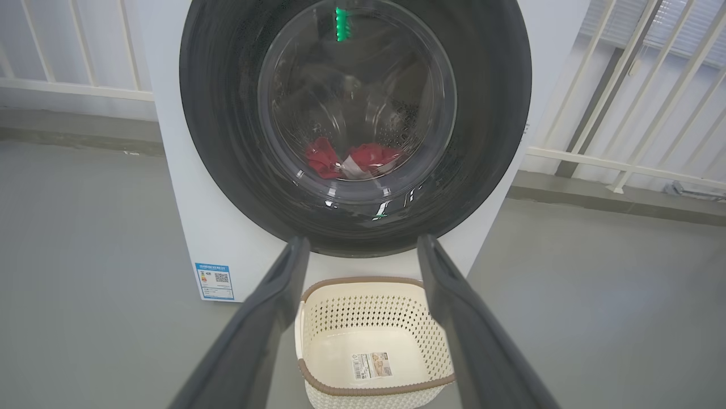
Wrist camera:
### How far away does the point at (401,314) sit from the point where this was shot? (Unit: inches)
24.3 in

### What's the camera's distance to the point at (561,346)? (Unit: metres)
0.639 m

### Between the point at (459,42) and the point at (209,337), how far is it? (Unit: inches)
27.1 in

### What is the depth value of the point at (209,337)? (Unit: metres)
0.563 m

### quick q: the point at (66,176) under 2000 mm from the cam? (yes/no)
yes

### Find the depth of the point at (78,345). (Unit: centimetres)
51.0 cm

